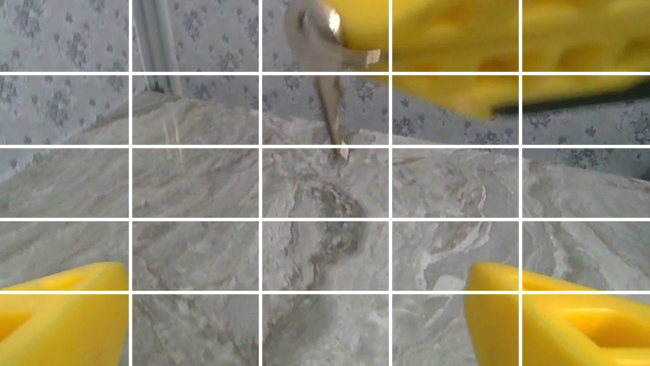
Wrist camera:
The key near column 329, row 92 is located 44 mm from the end effector's fingertips.
